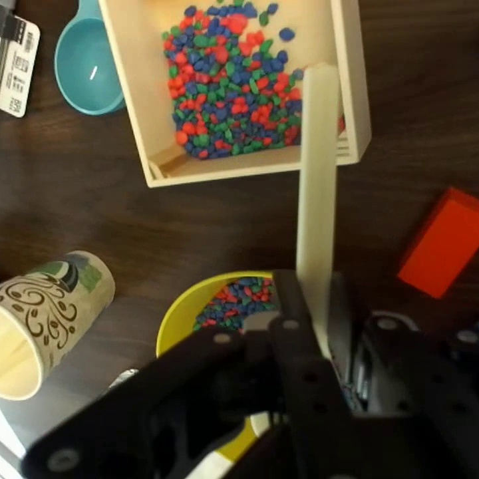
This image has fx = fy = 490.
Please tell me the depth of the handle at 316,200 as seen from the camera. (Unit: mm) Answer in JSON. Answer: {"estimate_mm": 154}
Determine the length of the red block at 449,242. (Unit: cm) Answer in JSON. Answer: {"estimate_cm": 6.5}
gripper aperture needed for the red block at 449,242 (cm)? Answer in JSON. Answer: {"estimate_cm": 3.3}
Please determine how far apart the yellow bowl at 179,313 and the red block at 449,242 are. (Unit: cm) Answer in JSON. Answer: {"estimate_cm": 18.1}
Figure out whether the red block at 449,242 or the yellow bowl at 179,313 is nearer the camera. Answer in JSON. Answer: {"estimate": "red block"}
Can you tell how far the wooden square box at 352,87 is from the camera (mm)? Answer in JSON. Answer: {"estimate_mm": 252}
